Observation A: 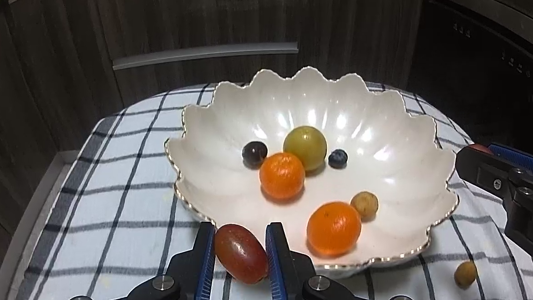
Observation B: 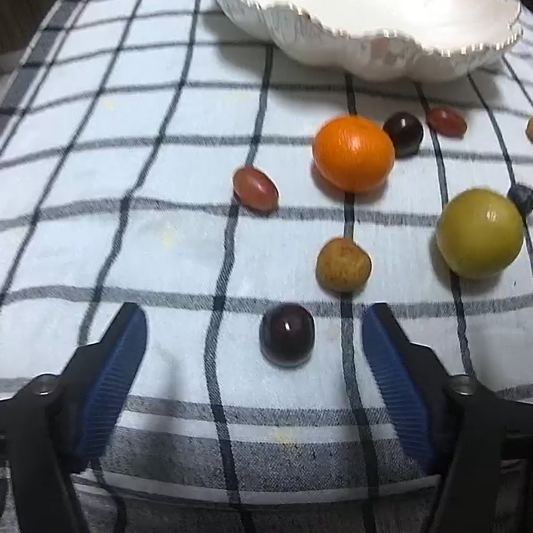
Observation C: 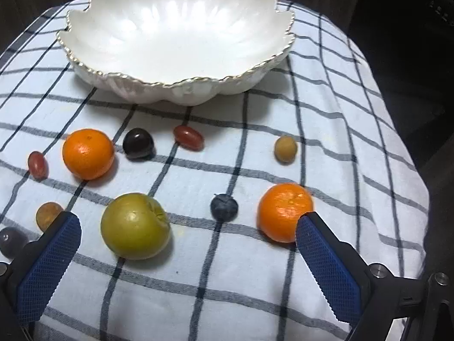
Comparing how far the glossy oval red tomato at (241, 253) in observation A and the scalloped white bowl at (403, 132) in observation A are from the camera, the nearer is the glossy oval red tomato.
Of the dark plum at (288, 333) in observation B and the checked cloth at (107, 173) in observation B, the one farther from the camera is the checked cloth.
